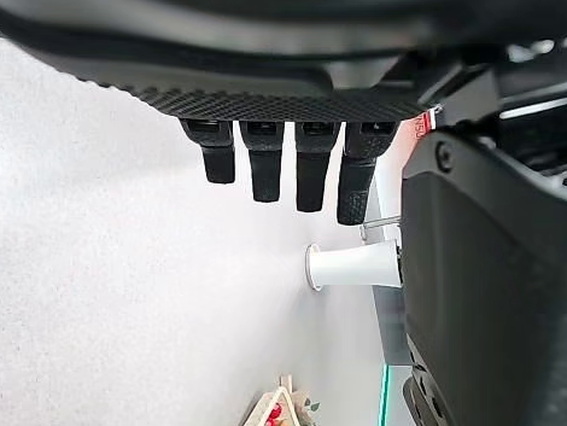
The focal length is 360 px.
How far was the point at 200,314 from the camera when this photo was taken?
3.253ft

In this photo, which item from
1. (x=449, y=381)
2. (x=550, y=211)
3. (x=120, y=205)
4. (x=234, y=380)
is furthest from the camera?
(x=234, y=380)

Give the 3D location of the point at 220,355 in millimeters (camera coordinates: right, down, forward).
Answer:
(-185, 416, 1046)

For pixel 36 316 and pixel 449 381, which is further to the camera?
pixel 36 316

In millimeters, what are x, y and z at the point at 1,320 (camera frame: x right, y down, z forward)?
(-411, 157, 526)

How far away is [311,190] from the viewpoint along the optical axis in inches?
7.30

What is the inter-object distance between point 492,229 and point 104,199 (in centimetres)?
79.6

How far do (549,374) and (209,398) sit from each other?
3.450ft

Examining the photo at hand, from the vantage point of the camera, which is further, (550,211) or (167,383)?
(167,383)

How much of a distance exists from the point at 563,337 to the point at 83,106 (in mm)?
843

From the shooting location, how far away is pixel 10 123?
0.593m

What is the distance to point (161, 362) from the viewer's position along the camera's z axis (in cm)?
81.9

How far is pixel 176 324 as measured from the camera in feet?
2.913

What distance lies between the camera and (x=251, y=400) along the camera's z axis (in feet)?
3.835

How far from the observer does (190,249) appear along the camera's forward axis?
99.1 cm

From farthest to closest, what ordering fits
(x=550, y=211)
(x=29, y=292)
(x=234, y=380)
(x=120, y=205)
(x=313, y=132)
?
(x=234, y=380)
(x=120, y=205)
(x=29, y=292)
(x=313, y=132)
(x=550, y=211)

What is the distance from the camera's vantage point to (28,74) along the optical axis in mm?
635

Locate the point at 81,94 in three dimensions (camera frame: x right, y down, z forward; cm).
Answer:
(-40.1, -23.4, 73.9)

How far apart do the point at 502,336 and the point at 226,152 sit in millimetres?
122

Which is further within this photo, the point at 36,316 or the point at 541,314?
the point at 36,316

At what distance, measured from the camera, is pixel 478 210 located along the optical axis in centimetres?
6.4

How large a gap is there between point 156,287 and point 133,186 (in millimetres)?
239

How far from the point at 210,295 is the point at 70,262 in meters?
0.457
